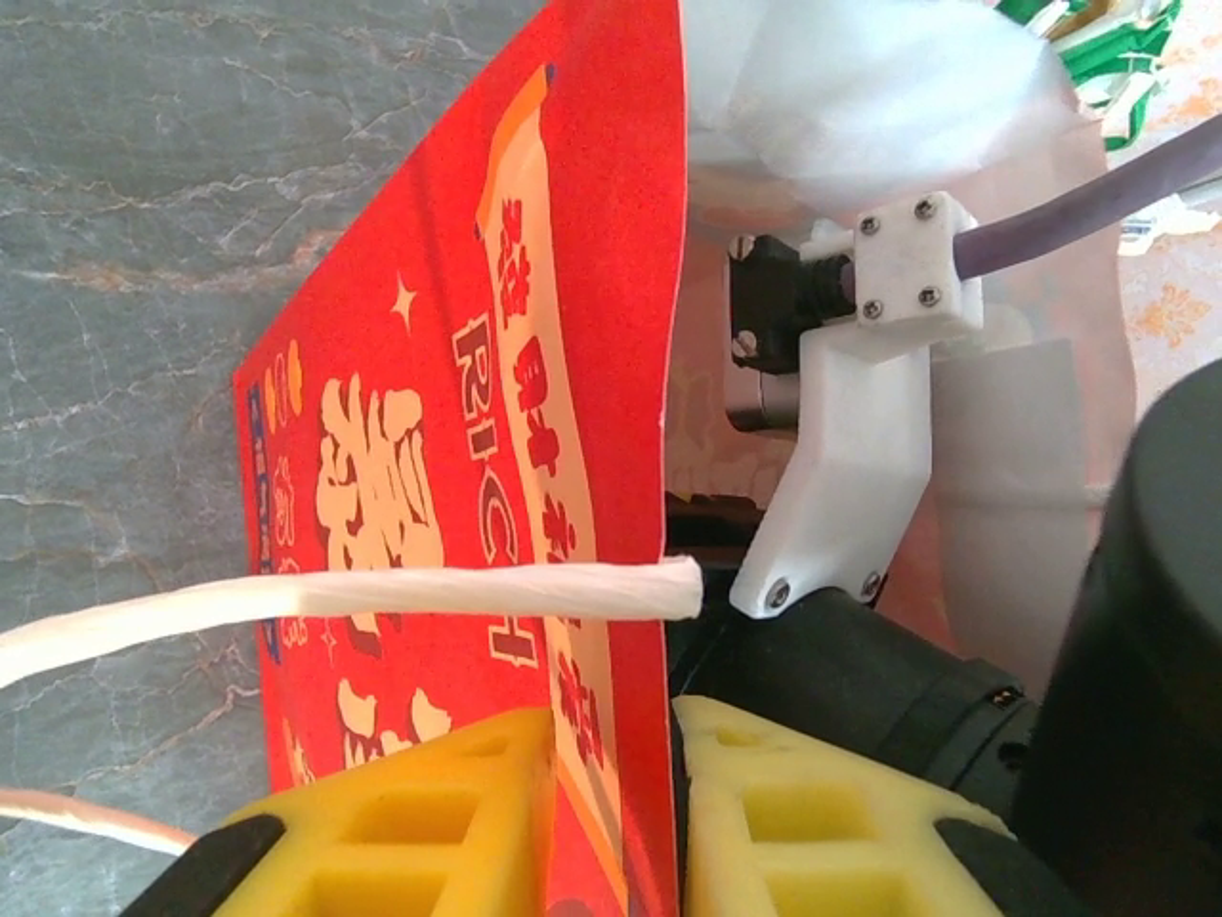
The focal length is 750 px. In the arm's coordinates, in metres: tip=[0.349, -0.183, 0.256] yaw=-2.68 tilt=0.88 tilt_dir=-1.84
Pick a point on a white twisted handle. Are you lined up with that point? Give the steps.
White twisted handle: at (382, 597)
Where the gripper would land if it went straight down: (432, 693)
Gap right in the image ≈ -0.027 m
Gap up in the image ≈ 0.018 m
Image right, in the arm's axes = (cos(yaw), sin(yaw)) = (cos(-2.68), sin(-2.68)) = (-0.895, -0.445)
Image up, in the arm's axes = (-sin(yaw), cos(yaw)) = (0.445, -0.895)
Move = gap right · image right + gap up · image up = -0.027 · (-0.895, -0.445) + 0.018 · (0.445, -0.895) = (0.032, -0.004) m
Target = tip + move = (0.349, -0.183) + (0.032, -0.004) = (0.381, -0.187) m
Distance to move = √(0.032² + (-0.004)²) = 0.032 m
Lined up (within 0.02 m)? 0.032 ≥ 0.02, so no
